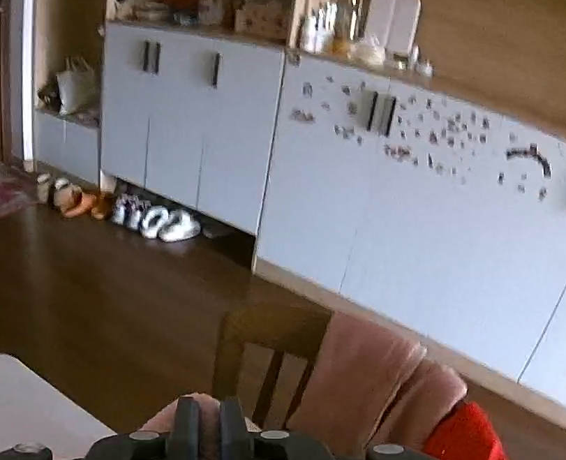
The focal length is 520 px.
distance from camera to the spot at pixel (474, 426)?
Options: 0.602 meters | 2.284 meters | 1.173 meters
0.602 meters

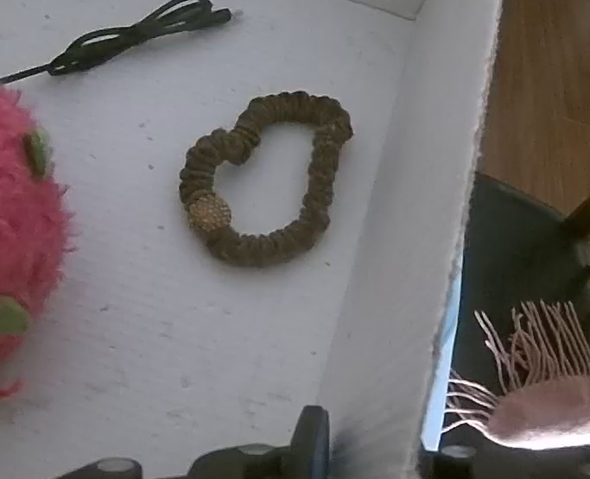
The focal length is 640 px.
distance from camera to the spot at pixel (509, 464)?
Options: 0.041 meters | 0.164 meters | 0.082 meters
0.082 meters

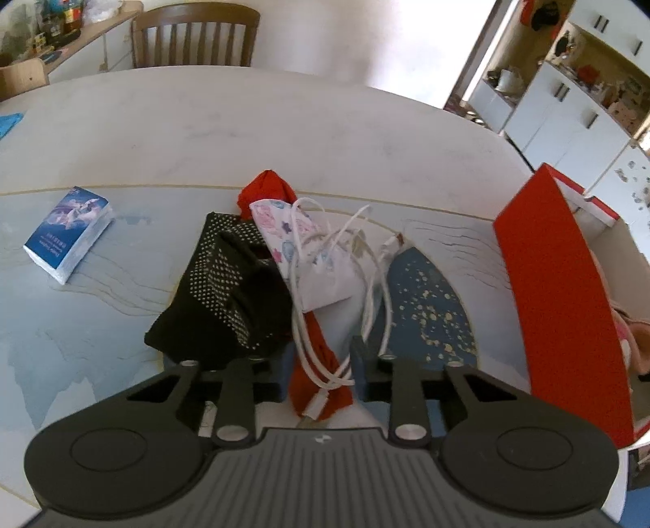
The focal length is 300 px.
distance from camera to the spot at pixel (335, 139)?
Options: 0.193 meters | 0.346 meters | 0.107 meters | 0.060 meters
0.346 meters

